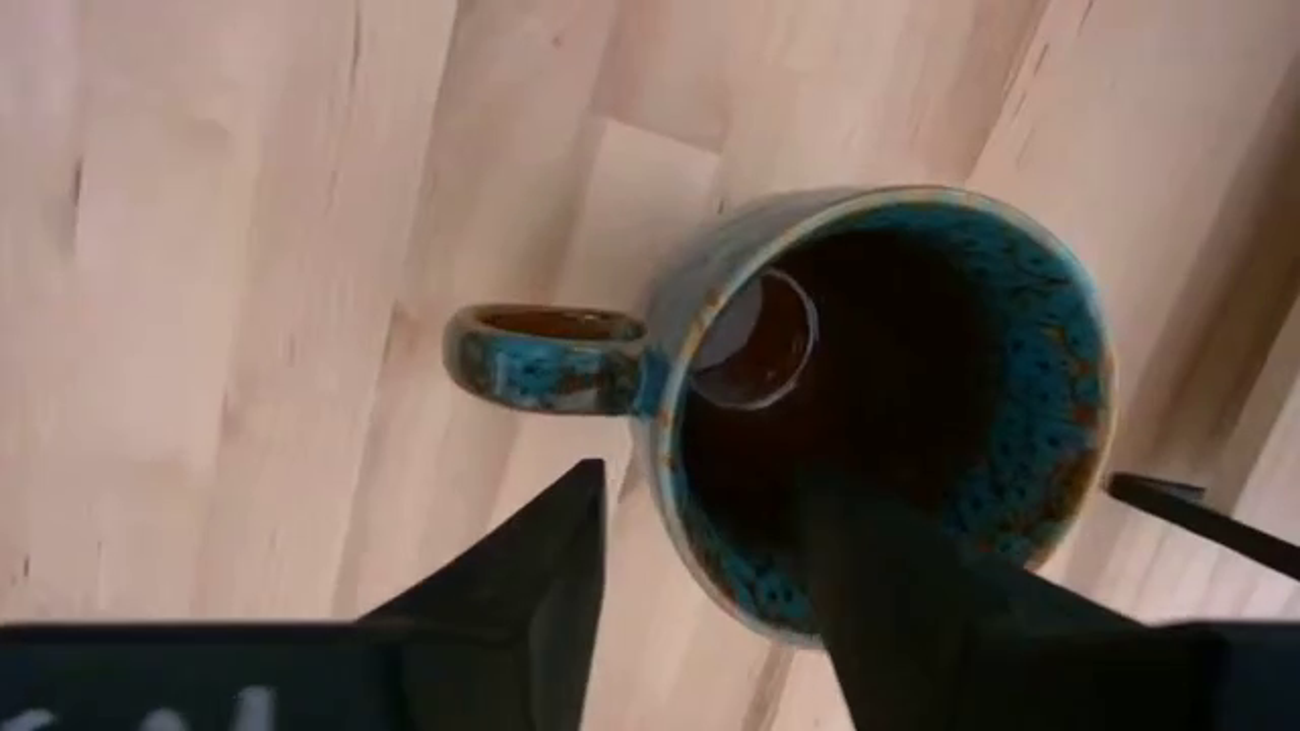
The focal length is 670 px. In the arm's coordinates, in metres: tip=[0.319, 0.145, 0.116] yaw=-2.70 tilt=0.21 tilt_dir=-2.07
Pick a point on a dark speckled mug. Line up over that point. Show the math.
Dark speckled mug: pixel (543, 358)
Where the gripper would land: (694, 460)
Error right in the picture ≈ -0.025 m
Error up in the picture ≈ 0.019 m
Picture right, in the arm's axes = (cos(yaw), sin(yaw)) = (cos(-2.70), sin(-2.70)) = (-0.904, -0.427)
Picture up, in the arm's axes = (-sin(yaw), cos(yaw)) = (0.427, -0.904)
Move = error right * picture right + error up * picture up = -0.025 * (-0.904, -0.427) + 0.019 * (0.427, -0.904) = (0.031, -0.007) m
Target = tip + move = (0.319, 0.145) + (0.031, -0.007) = (0.350, 0.138) m
Length of the move = sqrt(0.031^2 + (-0.007)^2) = 0.032 m
Lined up before moving (within 0.02 m)? 0.032 >= 0.02, so no
